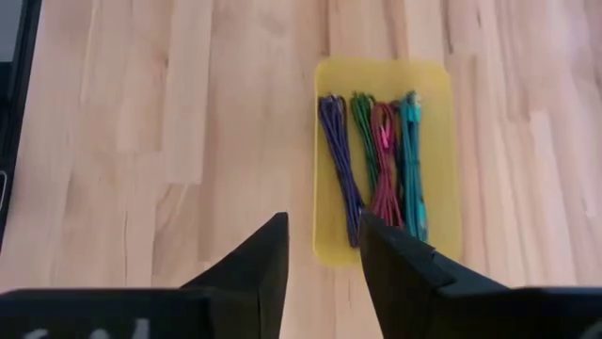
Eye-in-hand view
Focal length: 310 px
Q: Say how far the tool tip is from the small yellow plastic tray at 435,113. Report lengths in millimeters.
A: 288 millimeters
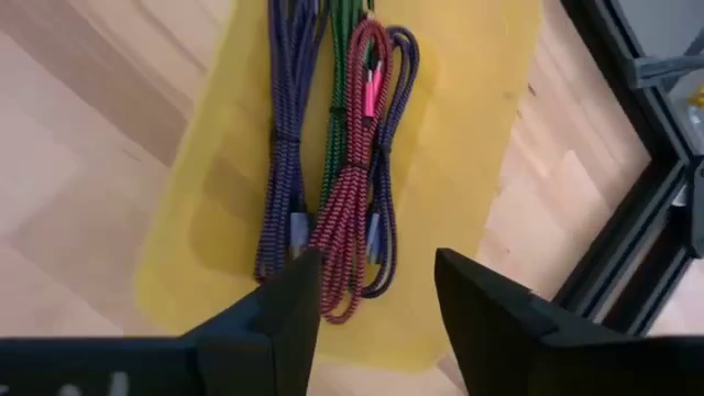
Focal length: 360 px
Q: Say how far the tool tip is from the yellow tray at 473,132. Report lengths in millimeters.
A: 157 millimeters
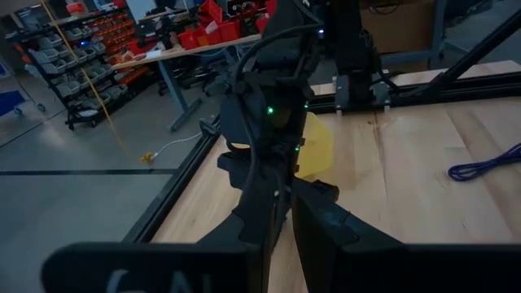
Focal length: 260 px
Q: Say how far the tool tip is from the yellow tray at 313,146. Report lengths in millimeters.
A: 387 millimeters
